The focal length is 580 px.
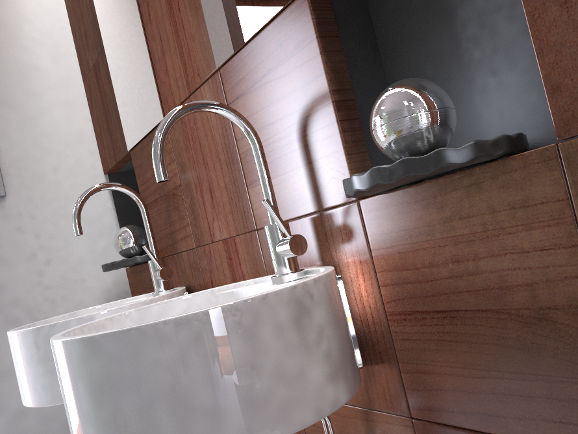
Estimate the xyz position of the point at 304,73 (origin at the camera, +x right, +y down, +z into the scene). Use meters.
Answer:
(0.02, -0.22, 0.88)

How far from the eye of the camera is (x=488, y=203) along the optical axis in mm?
639

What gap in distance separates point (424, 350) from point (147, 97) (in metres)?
0.98

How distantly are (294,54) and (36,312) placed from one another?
127 centimetres

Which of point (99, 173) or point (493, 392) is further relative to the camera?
point (99, 173)

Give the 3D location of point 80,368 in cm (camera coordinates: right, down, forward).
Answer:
(-25, 18, 69)

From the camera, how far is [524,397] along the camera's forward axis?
645 millimetres

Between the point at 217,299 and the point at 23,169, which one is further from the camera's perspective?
the point at 23,169

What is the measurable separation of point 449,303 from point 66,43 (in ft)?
5.48

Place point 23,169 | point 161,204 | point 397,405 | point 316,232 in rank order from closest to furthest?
point 397,405
point 316,232
point 161,204
point 23,169

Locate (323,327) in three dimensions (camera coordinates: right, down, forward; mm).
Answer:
(43, 140, 731)

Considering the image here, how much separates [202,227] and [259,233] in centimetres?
26

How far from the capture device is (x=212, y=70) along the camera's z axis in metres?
1.13

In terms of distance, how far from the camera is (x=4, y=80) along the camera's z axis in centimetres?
180

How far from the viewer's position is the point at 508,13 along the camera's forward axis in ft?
2.31

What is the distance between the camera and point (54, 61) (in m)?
1.88

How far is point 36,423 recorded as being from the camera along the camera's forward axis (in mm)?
1697

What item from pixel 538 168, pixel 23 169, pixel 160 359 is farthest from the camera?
pixel 23 169

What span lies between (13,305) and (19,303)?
2cm

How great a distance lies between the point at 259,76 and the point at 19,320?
1.18 m

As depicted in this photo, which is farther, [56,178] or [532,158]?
[56,178]

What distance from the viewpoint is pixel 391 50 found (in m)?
0.88

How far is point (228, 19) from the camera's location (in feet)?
3.39
